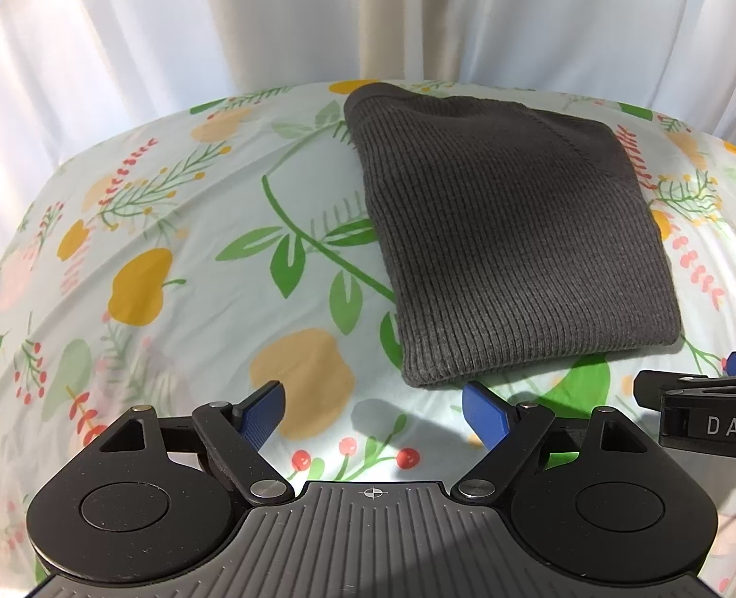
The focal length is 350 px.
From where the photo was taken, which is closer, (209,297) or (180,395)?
(180,395)

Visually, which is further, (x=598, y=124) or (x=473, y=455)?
(x=598, y=124)

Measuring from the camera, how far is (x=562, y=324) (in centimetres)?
15.0

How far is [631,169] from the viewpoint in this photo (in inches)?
7.63

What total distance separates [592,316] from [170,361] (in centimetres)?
25.4

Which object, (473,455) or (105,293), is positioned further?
(105,293)

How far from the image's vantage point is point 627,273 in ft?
0.529

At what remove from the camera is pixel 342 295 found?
219 mm

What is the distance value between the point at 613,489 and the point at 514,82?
1.717 feet

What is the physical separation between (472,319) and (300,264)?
128mm

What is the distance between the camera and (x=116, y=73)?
33.5 cm

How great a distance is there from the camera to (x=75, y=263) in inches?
10.89

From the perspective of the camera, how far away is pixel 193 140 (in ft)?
1.145

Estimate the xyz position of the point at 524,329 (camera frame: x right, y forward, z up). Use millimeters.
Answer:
(71, 150, -14)

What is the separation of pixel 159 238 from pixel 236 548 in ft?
0.977

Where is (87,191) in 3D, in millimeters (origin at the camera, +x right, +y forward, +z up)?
(-374, 344, 144)

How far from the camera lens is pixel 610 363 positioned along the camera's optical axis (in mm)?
172

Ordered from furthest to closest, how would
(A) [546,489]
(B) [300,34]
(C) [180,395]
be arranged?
(B) [300,34] > (C) [180,395] > (A) [546,489]

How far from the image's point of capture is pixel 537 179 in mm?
186

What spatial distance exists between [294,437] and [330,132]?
0.278 m

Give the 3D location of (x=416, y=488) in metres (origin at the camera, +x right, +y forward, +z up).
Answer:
(0.009, 0.061, -0.037)

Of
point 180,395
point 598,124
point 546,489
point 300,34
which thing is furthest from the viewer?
point 300,34

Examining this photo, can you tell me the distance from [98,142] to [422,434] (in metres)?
0.631
